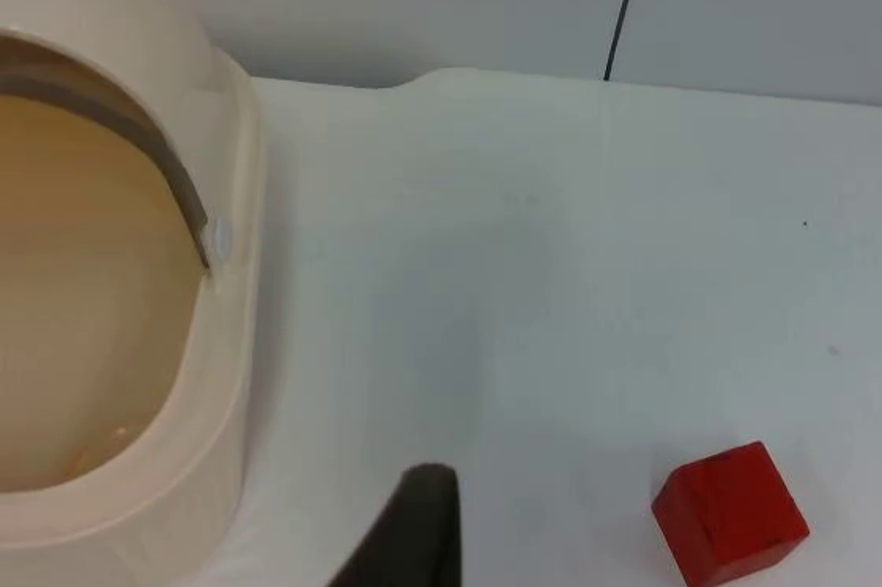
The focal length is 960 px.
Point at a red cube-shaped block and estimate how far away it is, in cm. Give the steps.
Position in the image: (733, 512)
Edge pixels: (666, 544), (786, 487)
Apparent size = sqrt((786 - 666)^2 + (544 - 487)^2) = 133 px
Real size: about 6.9 cm
Depth = focal length * real size / apparent size = 960 * 6.9 / 133 = 49.8 cm
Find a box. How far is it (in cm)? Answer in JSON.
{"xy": [221, 339], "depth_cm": 38.0}
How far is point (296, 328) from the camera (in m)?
0.553
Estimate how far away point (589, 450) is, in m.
0.524
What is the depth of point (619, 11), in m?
0.635
